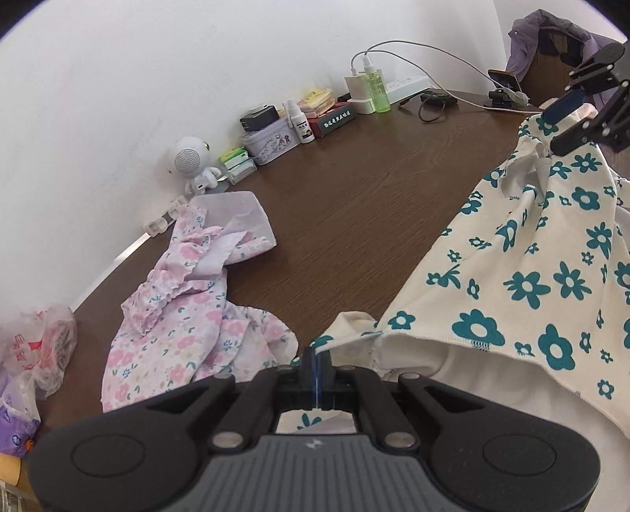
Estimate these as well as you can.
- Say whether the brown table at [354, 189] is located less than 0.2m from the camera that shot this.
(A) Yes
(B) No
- B
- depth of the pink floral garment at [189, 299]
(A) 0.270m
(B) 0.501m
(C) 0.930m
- A
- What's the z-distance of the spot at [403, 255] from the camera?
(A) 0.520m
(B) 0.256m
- B
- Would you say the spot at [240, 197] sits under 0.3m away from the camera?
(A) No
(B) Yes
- A
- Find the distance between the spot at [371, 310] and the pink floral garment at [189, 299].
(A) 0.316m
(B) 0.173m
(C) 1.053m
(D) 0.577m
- B
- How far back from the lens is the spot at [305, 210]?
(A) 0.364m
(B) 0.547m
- A
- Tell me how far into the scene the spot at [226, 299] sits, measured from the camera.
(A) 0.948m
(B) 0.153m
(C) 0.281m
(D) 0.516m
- C
